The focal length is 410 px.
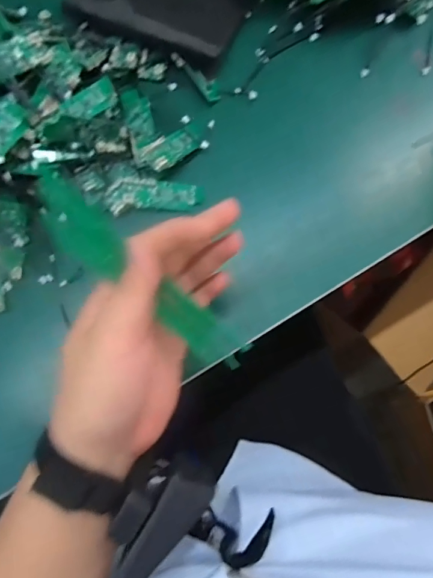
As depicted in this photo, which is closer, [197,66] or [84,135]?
[84,135]

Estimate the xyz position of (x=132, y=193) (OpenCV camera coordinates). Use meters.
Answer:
(-0.071, -0.080, 0.347)

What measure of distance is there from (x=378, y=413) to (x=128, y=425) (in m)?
0.72

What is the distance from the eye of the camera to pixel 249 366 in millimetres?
528

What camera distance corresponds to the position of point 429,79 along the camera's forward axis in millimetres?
403

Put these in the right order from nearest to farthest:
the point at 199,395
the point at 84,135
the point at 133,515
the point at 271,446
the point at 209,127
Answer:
the point at 133,515 < the point at 84,135 < the point at 209,127 < the point at 271,446 < the point at 199,395

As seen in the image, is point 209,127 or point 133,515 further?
point 209,127

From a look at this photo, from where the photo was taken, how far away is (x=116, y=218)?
35.4 cm

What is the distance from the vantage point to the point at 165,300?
0.24 metres

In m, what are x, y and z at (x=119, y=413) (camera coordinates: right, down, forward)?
(-0.051, 0.066, 0.221)

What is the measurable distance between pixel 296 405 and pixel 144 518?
1.112ft

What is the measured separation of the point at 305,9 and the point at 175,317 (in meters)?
0.33

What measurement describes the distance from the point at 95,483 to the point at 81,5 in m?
0.38

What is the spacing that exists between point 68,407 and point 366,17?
43.3 cm

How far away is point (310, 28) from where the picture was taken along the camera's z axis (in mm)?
396

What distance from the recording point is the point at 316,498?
288mm

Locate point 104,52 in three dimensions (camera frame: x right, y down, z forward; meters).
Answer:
(-0.099, -0.210, 0.367)

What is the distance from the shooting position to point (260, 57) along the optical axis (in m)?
0.39

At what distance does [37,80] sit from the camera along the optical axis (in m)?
0.33

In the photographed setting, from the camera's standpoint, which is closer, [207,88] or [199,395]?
[207,88]

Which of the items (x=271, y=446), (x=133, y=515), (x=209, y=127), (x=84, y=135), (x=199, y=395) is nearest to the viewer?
(x=133, y=515)

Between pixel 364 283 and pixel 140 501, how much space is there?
583 mm

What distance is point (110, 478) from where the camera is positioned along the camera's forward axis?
0.755 feet
